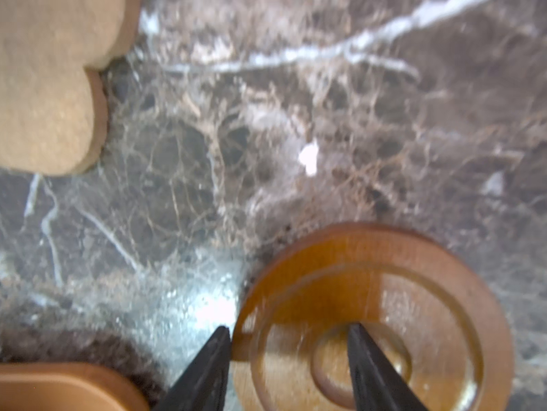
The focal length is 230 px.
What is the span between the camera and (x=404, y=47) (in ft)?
0.245

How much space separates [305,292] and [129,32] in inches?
4.37

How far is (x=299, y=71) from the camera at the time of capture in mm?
82

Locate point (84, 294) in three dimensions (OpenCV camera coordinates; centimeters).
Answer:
(-9.1, 4.0, 11.8)

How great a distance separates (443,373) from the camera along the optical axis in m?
0.086

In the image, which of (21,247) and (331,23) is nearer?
(331,23)

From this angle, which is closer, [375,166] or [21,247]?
[375,166]

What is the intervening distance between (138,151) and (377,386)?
0.378 ft

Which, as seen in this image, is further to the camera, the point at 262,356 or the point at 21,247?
the point at 21,247

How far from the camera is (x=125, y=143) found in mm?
100

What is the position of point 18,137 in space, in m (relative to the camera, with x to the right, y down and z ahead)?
(-0.102, -0.026, 0.100)

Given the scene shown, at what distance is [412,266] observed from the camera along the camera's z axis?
79mm

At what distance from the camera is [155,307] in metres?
0.113

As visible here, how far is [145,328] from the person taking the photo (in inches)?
4.58

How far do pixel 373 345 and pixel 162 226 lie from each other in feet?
0.309

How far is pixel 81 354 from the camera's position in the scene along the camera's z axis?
126 millimetres

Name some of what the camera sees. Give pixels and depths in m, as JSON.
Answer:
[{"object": "brown disc coaster", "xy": [424, 284], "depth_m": 0.080}]

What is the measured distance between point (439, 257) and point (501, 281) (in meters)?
0.035
